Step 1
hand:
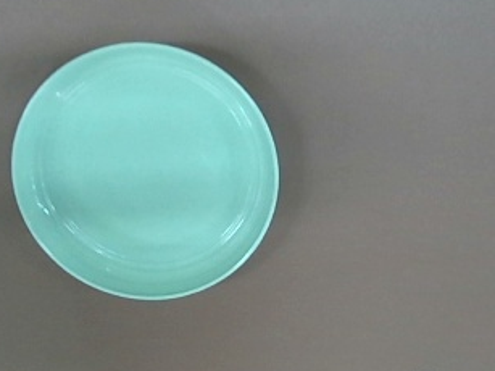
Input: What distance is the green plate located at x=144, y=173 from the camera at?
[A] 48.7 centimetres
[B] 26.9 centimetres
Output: [A] 48.7 centimetres
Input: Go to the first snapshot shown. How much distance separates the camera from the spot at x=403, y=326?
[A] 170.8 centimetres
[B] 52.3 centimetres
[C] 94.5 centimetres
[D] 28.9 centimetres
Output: [B] 52.3 centimetres
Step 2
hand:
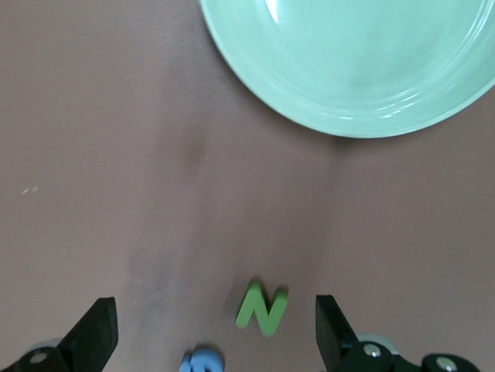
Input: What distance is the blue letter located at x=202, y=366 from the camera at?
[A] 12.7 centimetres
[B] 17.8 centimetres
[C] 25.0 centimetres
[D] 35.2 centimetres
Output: [C] 25.0 centimetres
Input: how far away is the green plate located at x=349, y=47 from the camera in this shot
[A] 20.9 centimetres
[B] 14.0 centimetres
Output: [A] 20.9 centimetres
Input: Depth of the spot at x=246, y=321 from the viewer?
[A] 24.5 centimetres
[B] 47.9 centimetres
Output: [A] 24.5 centimetres
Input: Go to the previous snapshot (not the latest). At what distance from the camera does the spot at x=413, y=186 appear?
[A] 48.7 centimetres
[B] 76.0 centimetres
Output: [A] 48.7 centimetres
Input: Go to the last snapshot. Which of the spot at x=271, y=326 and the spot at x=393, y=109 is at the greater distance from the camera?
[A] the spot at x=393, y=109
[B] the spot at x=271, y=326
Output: [B] the spot at x=271, y=326
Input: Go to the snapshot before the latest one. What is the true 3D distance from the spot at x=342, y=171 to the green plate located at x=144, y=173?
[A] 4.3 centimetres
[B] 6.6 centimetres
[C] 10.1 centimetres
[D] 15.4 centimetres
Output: [D] 15.4 centimetres
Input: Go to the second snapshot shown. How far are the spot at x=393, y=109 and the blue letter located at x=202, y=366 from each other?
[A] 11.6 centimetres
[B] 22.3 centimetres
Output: [B] 22.3 centimetres
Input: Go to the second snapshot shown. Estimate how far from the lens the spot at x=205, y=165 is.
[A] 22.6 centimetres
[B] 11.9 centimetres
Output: [A] 22.6 centimetres
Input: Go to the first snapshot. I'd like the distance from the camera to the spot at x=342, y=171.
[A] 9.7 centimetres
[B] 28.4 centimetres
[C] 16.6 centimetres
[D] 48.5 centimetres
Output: [D] 48.5 centimetres
